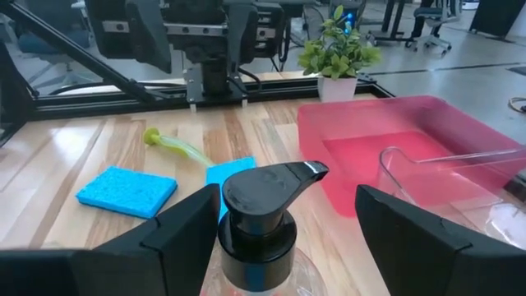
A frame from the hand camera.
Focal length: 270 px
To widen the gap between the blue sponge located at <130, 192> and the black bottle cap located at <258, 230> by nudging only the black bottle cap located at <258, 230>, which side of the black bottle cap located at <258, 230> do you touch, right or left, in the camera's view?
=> Left
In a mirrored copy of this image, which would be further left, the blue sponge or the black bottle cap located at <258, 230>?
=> The black bottle cap
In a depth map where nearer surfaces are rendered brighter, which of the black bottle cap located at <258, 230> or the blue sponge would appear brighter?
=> The black bottle cap
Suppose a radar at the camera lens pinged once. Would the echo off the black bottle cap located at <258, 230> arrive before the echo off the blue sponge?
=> Yes
